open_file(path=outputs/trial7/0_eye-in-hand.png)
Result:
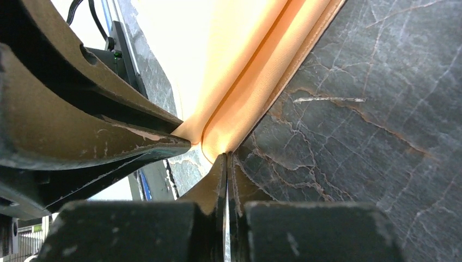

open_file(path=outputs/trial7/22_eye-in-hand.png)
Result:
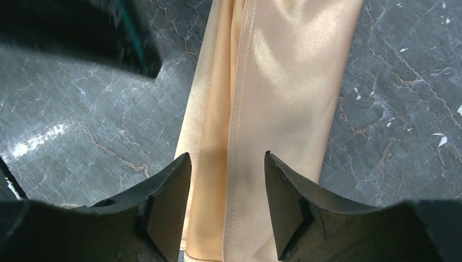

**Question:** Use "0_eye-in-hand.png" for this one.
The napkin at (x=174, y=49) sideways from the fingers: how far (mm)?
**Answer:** Something like 50 millimetres to the left.

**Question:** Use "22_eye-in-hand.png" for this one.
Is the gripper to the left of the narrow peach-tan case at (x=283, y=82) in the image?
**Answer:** Yep.

